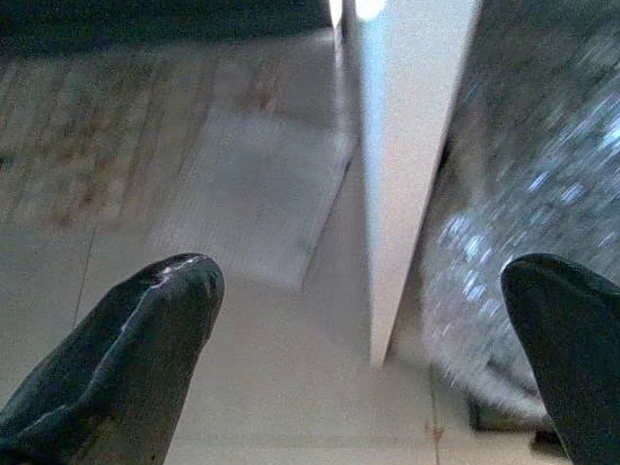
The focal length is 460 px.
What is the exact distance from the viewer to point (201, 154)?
2.736 feet

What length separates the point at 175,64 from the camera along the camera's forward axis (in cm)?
90.3

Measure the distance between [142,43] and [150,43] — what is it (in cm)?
1.6

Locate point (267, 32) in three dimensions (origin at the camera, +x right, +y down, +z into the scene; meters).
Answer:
(-0.082, -0.388, 0.882)

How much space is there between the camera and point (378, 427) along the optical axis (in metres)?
0.656

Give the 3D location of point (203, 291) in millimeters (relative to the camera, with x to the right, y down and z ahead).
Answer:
(-22, 12, 96)

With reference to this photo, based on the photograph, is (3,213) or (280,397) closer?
(280,397)

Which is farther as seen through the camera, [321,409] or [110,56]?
[110,56]

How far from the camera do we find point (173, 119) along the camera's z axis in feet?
2.832

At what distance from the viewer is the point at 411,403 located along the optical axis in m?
0.660

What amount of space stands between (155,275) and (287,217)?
69.8 cm

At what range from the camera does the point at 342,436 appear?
657mm

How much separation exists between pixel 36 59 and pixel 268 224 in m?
0.623

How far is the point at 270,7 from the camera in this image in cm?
85.6

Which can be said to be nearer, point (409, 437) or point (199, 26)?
point (409, 437)

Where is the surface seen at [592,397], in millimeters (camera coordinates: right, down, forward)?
(45, 26, 71)

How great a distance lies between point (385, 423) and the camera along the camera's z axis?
656 millimetres

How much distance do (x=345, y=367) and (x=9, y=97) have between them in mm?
842

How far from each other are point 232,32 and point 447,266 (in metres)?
0.843

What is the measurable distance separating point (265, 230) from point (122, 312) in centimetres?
70.5

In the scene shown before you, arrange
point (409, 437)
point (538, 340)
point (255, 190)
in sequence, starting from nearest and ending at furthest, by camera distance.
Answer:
point (538, 340)
point (409, 437)
point (255, 190)

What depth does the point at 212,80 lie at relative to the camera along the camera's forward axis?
0.881 meters

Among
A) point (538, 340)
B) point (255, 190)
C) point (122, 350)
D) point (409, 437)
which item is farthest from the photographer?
point (255, 190)
